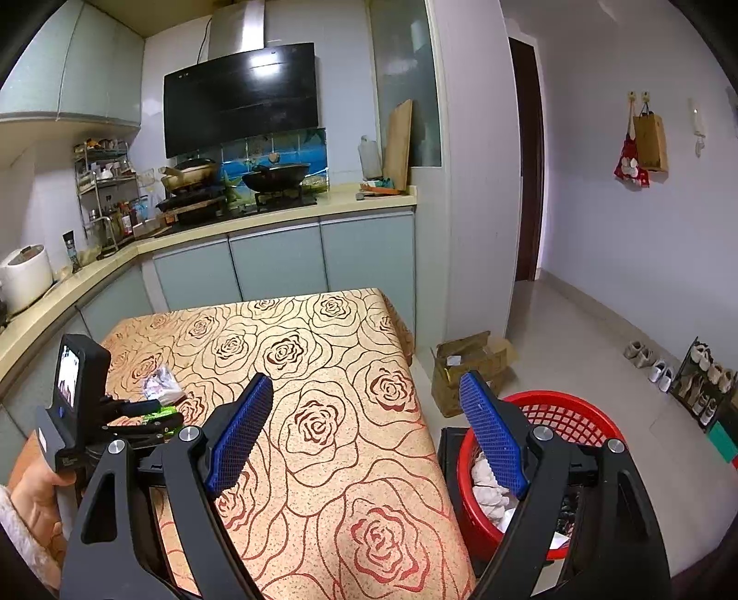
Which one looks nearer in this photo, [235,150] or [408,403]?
[408,403]

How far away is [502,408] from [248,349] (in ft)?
1.298

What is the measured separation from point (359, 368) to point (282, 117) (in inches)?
55.13

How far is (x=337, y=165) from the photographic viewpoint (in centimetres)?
146.6

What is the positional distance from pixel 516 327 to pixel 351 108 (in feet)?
5.284

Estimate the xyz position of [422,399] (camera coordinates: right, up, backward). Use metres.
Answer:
(0.241, -0.418, -1.172)

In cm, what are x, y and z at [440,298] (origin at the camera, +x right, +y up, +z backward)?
(27.6, 1.5, -104.6)

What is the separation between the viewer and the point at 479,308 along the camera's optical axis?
1.047 meters

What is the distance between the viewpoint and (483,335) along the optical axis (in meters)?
1.099

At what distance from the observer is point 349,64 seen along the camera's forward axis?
1.185 m

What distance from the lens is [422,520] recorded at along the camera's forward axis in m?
0.175

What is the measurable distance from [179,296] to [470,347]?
1244 mm

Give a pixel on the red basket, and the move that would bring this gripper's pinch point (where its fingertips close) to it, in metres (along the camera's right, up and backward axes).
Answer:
(572,416), offset (0.252, -0.103, -0.133)

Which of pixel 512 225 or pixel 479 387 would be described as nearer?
pixel 479 387

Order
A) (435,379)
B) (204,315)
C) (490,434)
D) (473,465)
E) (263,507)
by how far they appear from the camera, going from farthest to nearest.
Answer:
1. (435,379)
2. (204,315)
3. (473,465)
4. (263,507)
5. (490,434)

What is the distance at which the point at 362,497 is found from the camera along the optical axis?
0.201 metres

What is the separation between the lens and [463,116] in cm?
71.4

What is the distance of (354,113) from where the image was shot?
4.391 feet
